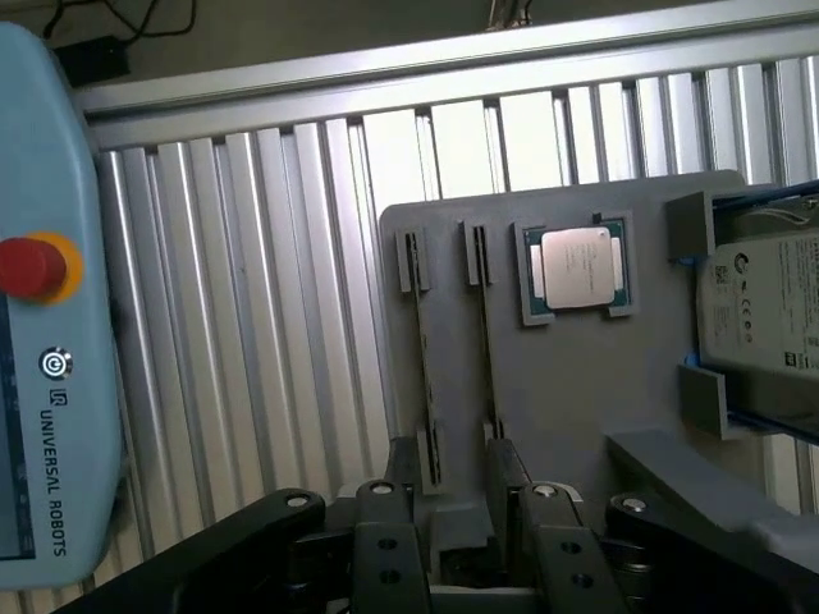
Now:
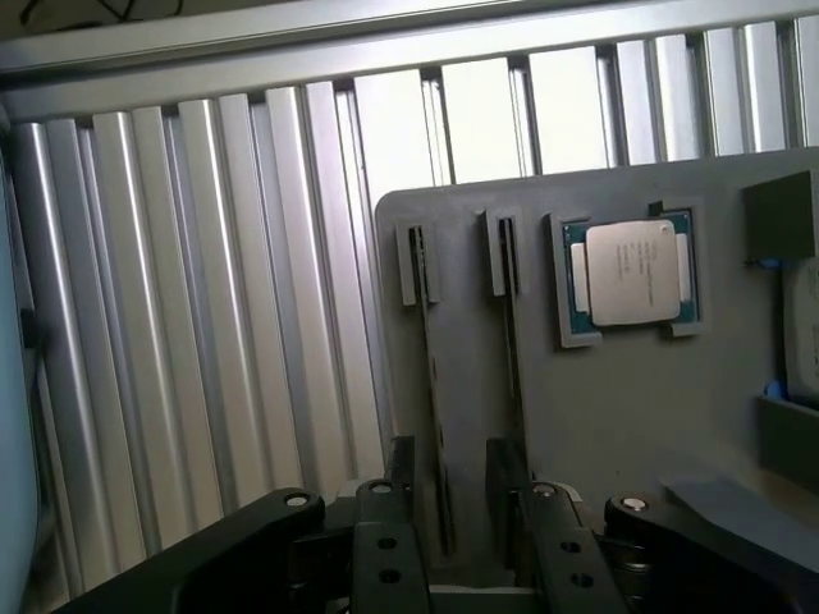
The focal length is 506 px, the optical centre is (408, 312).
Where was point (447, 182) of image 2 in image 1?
[436, 196]
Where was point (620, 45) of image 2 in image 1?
[570, 90]
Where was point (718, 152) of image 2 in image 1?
[648, 173]
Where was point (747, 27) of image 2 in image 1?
[670, 77]
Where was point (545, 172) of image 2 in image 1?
[512, 188]
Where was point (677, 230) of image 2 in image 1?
[612, 235]
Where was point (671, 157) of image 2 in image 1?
[611, 177]
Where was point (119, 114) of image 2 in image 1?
[179, 144]
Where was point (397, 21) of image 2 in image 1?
[396, 71]
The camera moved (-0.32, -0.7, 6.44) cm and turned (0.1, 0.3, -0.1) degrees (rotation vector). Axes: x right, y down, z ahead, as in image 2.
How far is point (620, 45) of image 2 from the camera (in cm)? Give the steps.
In image 1: (570, 90)
Lens distortion: small
Without the rotation = (570, 90) rotated by (-0.1, -0.3, 0.1) degrees = (567, 92)
Parallax in x = 567 - 620 = -53 px
Pixels from centre = 567 - 408 = 159 px
Depth = (focal length * move right - pixels from centre * move ahead) / parallax = (506 * (-0.32) - 159 * 6.44) / (-53) = (-161.92 - 1023.96) / (-53) = -1185.88 / (-53) = 22.4 cm
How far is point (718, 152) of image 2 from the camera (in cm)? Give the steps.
In image 1: (648, 173)
Lens distortion: small
Without the rotation = (648, 173) rotated by (-0.1, -0.3, 0.1) degrees = (645, 175)
Parallax in x = 645 - 718 = -73 px
Pixels from centre = 645 - 408 = 237 px
Depth = (focal length * move right - pixels from centre * move ahead) / parallax = (506 * (-0.32) - 237 * 6.44) / (-73) = (-161.92 - 1526.28) / (-73) = -1688.2 / (-73) = 23.1 cm
